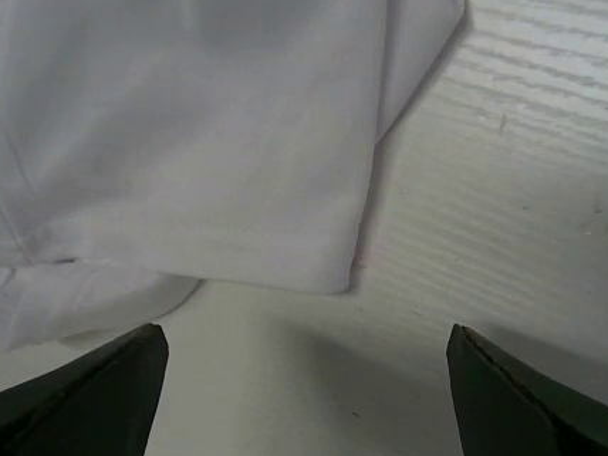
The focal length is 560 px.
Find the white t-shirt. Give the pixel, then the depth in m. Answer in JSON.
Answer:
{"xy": [159, 112], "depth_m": 0.193}

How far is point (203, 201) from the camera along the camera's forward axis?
20.1 cm

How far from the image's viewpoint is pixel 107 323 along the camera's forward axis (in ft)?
0.761

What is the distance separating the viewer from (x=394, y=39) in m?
0.168

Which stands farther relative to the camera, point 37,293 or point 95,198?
point 37,293

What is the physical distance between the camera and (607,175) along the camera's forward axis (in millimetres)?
144

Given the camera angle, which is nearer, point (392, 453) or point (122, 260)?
point (392, 453)

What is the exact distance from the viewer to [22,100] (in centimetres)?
19.3

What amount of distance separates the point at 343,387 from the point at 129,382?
3.53 inches

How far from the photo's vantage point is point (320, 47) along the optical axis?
0.168 m

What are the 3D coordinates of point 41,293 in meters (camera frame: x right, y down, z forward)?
(-0.108, 0.027, 0.233)

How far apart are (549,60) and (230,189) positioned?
10.7cm

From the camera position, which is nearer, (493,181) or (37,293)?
(493,181)

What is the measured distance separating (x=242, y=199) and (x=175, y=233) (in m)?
0.030

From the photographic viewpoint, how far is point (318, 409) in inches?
7.71

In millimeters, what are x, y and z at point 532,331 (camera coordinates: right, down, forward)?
(66, 30, 156)

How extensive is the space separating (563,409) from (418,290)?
90mm

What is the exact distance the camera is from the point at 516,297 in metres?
0.158
